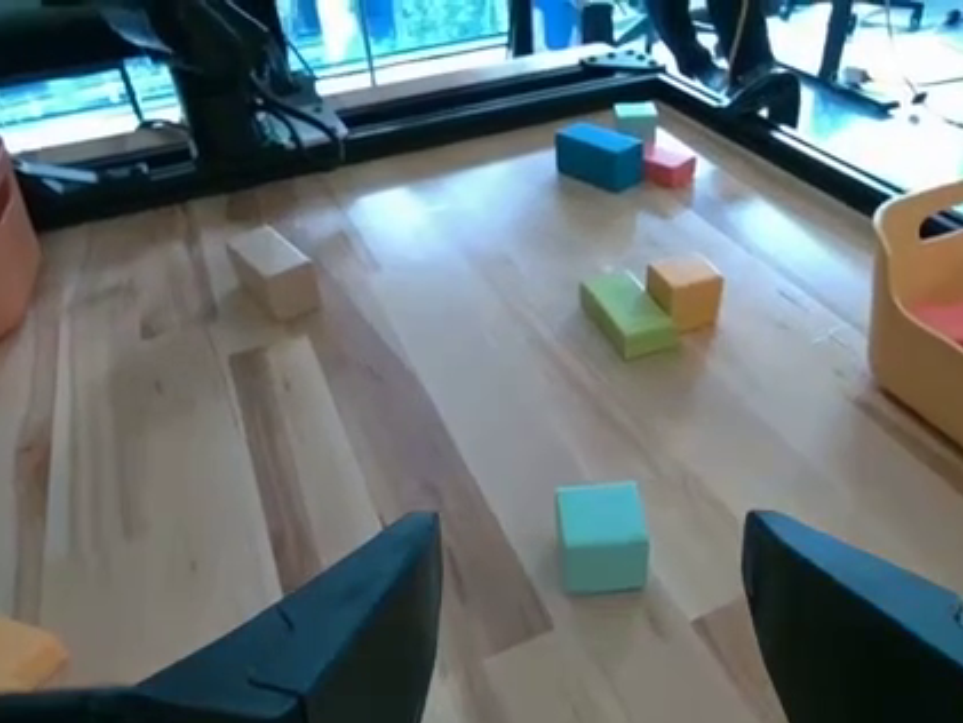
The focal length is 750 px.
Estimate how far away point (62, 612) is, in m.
0.279
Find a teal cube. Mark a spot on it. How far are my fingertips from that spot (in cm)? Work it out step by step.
Where the fingertips would meet: at (603, 540), depth ≈ 10.9 cm
Teal cube: at (602, 534), depth ≈ 25.9 cm
Forward = object depth - fingertip depth = 25.9 - 10.9 = 15.0 cm
Right of the fingertips ≈ 1.4 cm
Down from the fingertips ≈ 2.3 cm
Total distance = sqrt(forward^2 + right^2 + down^2) = sqrt(15.0^2 + 1.4^2 + 2.3^2) = 15.2 cm
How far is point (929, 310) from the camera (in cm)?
35.8
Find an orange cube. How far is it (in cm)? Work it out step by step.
Location: (685, 291)
Edge pixels: (648, 294), (721, 294)
Size in the image = 721 - 648 = 73 px
True size ≈ 3.8 cm
Depth = focal length * true size / size in the image = 750 * 3.8 / 73 = 39.0 cm
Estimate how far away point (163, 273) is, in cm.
46.9
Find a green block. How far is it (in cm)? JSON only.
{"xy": [630, 319], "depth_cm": 38.3}
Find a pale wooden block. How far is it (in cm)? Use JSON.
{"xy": [273, 273], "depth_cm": 40.8}
